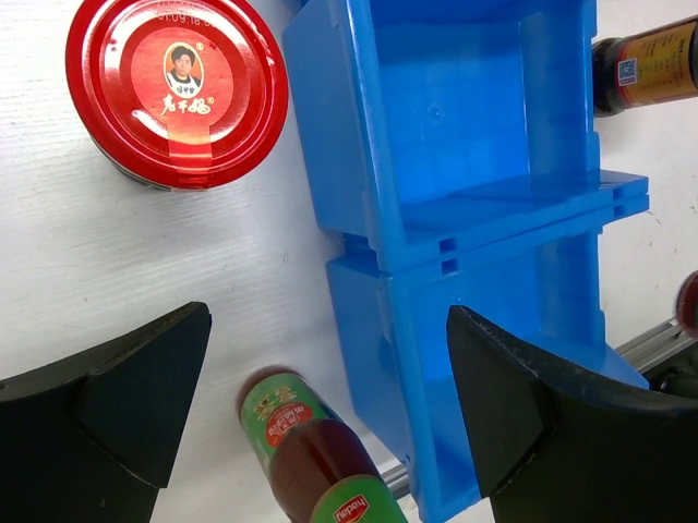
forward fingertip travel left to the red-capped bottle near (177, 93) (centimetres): 4
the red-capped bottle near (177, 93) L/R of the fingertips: left
